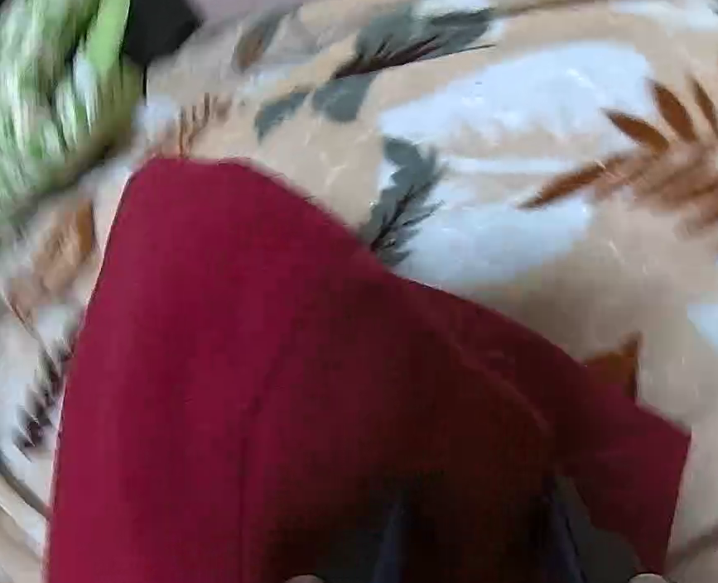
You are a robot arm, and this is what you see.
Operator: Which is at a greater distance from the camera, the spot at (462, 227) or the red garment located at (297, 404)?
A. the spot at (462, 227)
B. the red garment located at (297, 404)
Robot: A
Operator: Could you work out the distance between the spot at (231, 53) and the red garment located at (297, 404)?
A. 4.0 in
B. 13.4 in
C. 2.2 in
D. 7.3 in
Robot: B
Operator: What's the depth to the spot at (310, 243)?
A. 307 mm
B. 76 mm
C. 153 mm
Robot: C
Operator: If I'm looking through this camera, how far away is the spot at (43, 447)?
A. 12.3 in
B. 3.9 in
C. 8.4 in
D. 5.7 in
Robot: A
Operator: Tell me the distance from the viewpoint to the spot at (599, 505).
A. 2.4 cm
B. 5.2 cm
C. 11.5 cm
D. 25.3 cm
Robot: C
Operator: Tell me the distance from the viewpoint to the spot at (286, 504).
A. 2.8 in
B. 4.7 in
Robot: B
